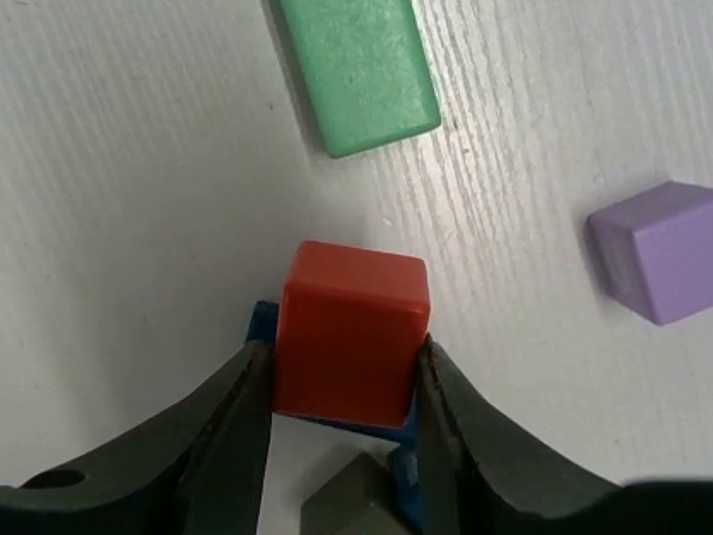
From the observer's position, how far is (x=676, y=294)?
0.588ft

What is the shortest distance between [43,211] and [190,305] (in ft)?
0.164

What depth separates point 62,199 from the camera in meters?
0.196

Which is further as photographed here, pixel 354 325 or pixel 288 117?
pixel 288 117

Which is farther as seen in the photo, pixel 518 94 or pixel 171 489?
pixel 518 94

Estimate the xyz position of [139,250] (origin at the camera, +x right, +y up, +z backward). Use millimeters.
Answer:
(-64, 5, -200)

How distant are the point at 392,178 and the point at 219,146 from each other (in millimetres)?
51

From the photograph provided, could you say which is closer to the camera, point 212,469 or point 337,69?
point 212,469

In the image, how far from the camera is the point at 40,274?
200 millimetres

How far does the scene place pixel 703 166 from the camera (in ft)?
0.664

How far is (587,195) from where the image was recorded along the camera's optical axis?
0.203 metres

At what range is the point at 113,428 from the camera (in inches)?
8.30

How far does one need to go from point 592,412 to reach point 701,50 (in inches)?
4.60

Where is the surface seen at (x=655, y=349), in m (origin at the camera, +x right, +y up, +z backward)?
(0.097, -0.027, -0.214)

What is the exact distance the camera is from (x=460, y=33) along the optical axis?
0.628 ft

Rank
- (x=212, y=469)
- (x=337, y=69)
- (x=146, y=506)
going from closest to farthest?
(x=146, y=506)
(x=212, y=469)
(x=337, y=69)

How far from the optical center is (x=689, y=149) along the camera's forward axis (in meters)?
0.201

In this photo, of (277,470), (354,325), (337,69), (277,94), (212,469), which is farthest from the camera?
(277,470)

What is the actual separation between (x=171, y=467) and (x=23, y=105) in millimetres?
148

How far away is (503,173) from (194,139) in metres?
0.091

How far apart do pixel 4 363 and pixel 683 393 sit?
0.217 m

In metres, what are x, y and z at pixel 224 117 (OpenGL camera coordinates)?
(-0.037, 0.043, -0.193)

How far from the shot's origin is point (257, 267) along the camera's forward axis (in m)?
0.202
